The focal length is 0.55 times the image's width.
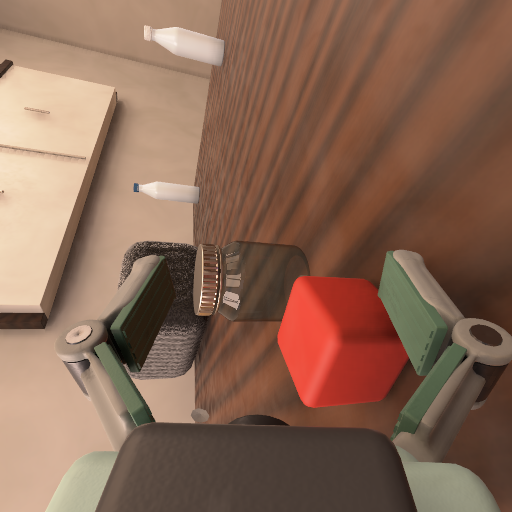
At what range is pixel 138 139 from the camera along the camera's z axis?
2104mm

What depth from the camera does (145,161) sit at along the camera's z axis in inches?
77.79

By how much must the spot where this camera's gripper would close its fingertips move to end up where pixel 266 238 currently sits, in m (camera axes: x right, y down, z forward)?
(0.005, -0.030, 0.223)

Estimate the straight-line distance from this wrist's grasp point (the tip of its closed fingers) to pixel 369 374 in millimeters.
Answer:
66

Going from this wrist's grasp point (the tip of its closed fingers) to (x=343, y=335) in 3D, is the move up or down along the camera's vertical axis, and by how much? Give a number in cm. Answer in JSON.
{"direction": "down", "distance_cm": 2.5}

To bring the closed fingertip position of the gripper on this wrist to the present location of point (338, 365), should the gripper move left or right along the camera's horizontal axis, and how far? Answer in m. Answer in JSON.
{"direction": "right", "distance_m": 0.028}

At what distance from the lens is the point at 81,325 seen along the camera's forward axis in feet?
0.319

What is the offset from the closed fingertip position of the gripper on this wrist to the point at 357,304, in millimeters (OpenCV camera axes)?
(42, 15, 8)

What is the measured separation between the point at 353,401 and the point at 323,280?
6.2cm

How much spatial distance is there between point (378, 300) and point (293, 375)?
5.9 cm

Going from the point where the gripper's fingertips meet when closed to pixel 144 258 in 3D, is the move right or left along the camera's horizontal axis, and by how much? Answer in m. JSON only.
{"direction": "left", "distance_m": 0.058}

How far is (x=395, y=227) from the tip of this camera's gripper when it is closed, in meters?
0.075

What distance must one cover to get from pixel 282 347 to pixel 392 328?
2.43 inches

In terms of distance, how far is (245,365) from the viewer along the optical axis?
408 mm

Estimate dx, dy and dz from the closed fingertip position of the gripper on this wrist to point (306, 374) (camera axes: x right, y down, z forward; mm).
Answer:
(16, 48, 4)

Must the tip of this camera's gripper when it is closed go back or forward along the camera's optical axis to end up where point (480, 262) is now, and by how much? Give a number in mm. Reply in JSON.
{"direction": "back", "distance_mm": 21}

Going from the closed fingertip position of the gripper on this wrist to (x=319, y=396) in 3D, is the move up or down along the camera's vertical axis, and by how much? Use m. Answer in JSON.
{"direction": "down", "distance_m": 0.057}

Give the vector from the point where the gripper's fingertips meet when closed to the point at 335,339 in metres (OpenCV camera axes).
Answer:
(0.025, 0.027, -0.013)

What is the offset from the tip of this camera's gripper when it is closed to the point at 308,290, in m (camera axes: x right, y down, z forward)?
(0.018, 0.009, 0.013)

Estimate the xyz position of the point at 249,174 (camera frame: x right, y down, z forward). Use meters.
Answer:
(-0.010, -0.126, 0.454)
